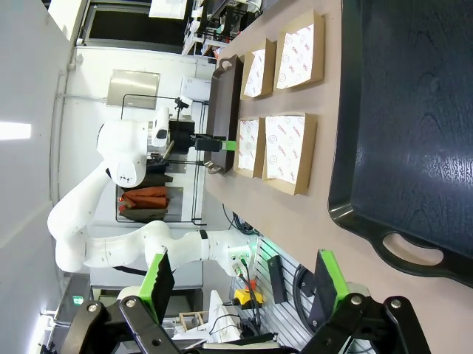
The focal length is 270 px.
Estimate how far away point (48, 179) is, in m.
3.239
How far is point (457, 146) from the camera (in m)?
0.207
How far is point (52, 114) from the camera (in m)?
3.179
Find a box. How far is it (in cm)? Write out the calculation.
Location: (299, 187)
Edge pixels: (287, 193), (291, 113)
Size in pixels = √((291 - 287)² + (193 - 113)²) = 80 px
Real size ≈ 15.1 cm
Distance from the camera = focal length × real size / size in pixels = 270 × 15.1 / 80 = 51.0 cm
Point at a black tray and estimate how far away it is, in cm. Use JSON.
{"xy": [403, 176], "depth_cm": 27.5}
